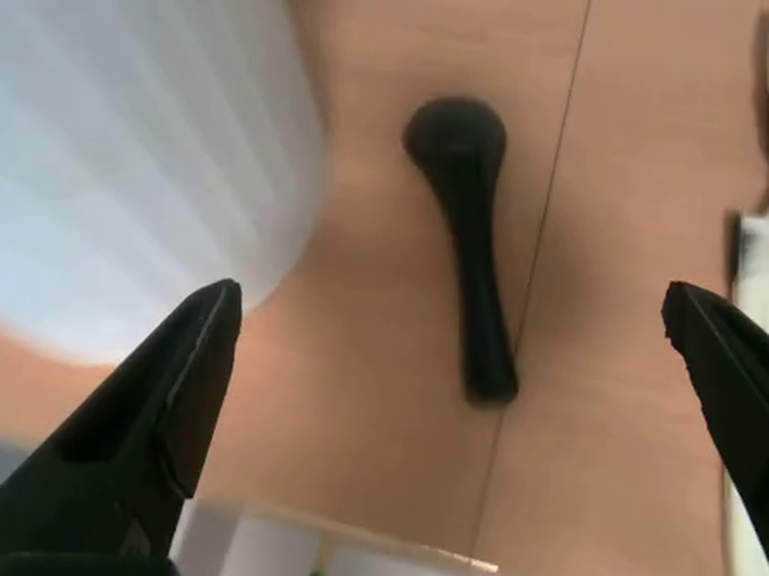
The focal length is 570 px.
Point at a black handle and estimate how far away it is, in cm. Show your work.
Location: (473, 259)
Endpoints: (453, 96), (467, 398)
Apparent span = sqrt((467 - 453)**2 + (398 - 96)**2) = 302 px
Physical span ~ 13.1 cm
Distance from the camera = focal length * physical span / apparent span = 570 * 13.1 / 302 = 24.7 cm
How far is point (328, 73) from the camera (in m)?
0.269
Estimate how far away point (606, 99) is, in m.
0.260
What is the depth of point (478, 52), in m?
0.269
